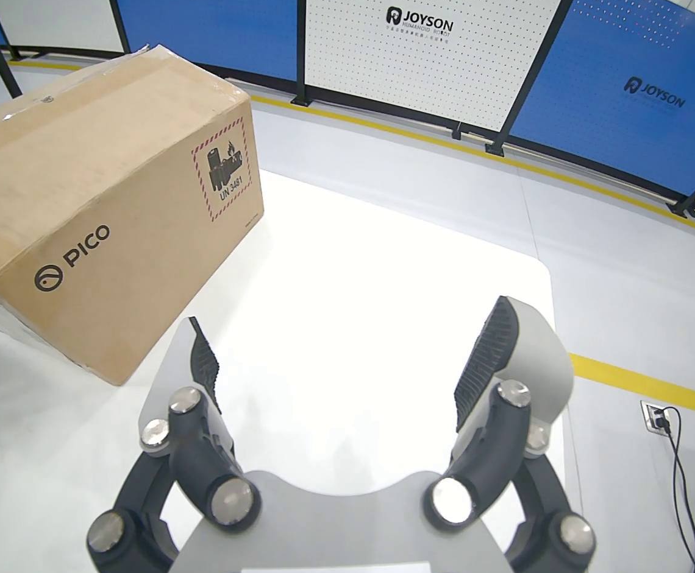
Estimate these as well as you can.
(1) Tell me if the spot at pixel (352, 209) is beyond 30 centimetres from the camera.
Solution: yes
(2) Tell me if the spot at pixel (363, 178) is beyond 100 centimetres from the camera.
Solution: yes
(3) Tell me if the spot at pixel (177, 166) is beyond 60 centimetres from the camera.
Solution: no
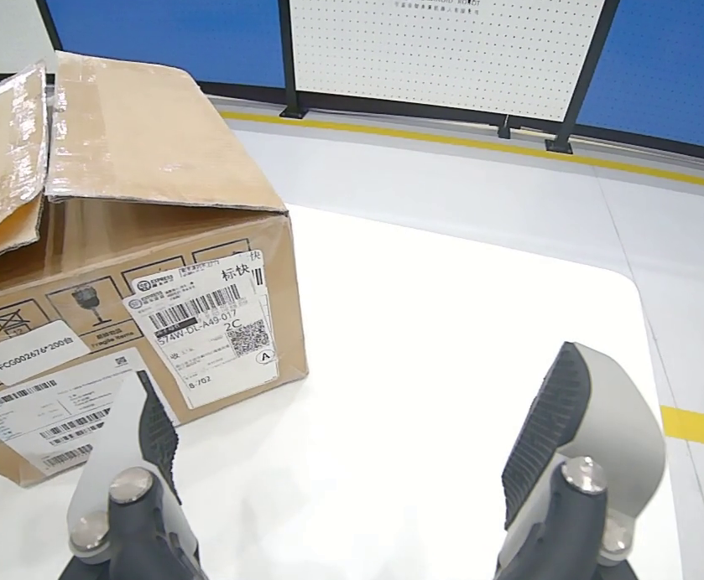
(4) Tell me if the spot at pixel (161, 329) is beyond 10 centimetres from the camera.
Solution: yes
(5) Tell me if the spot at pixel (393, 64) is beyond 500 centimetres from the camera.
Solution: no
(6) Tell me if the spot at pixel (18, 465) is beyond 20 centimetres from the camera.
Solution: yes
